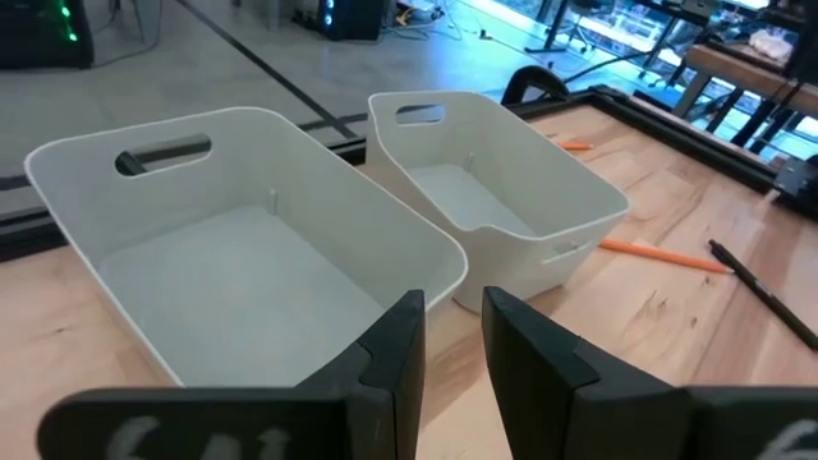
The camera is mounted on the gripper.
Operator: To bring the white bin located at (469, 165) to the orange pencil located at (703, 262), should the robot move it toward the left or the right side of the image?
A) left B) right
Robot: B
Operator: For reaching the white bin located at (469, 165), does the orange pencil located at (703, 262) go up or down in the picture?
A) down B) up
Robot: B
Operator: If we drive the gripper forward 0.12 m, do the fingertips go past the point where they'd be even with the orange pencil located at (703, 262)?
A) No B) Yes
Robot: A
